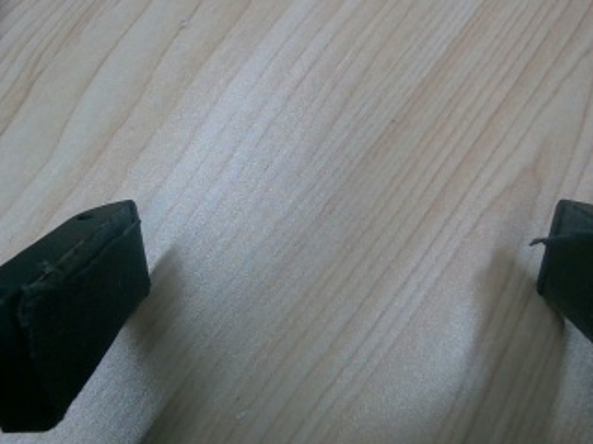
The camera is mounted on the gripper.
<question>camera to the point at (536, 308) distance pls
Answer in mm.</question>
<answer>approximately 94 mm</answer>
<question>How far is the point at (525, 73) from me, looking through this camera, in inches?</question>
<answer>approximately 4.7 in</answer>
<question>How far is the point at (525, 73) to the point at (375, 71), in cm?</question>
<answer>approximately 4.6 cm</answer>
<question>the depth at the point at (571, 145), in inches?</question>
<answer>approximately 4.3 in</answer>
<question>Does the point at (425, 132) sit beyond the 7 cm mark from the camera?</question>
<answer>yep</answer>
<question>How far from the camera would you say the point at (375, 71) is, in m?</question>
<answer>approximately 0.122 m</answer>
